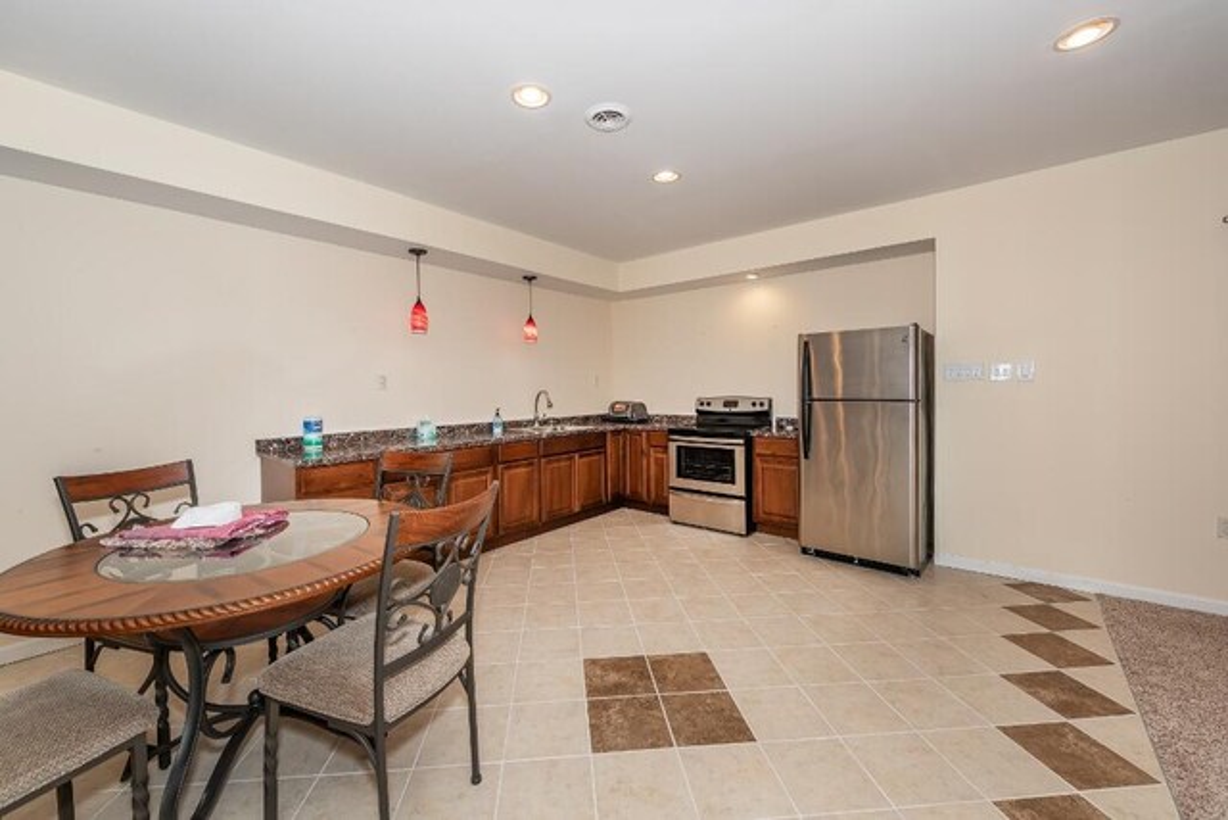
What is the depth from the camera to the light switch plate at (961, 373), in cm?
348.0
